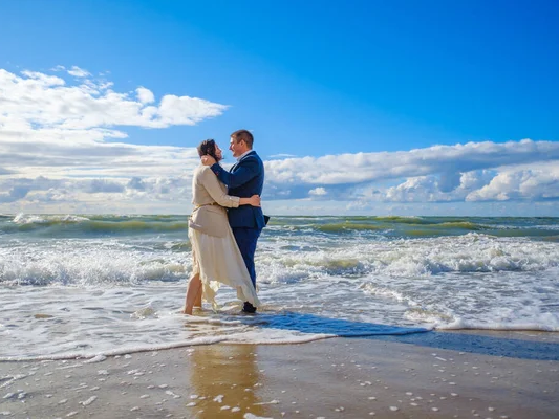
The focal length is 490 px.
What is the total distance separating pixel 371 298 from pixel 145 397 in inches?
181

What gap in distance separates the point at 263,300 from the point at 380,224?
20.3 meters

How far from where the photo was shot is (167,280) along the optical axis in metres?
9.05

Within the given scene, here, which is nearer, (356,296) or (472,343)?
(472,343)

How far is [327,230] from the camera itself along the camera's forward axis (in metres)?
21.9

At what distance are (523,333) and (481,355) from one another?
1.23 m

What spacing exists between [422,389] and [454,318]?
99.8 inches

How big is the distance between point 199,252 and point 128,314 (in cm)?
130

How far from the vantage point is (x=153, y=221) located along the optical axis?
25578 mm

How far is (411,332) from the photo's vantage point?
4.91 meters

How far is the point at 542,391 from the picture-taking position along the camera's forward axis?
124 inches

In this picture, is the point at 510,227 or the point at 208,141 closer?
the point at 208,141

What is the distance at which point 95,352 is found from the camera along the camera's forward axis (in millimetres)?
4067

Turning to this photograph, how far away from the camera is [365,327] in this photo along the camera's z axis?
515 cm

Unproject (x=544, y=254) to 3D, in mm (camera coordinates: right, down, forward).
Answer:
(6637, 1117, 12330)

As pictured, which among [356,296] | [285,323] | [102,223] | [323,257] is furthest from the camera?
[102,223]

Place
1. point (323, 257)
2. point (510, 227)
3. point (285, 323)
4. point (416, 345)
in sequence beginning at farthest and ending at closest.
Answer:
point (510, 227), point (323, 257), point (285, 323), point (416, 345)

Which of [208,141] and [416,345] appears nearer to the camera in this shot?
[416,345]

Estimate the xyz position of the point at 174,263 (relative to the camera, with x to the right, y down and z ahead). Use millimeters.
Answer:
(-2151, 1109, 10034)

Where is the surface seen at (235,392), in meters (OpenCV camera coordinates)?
(-0.28, 1.16, 3.09)

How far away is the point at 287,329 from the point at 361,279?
4428mm

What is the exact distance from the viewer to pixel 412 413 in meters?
2.76

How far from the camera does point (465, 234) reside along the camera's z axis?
20.9m
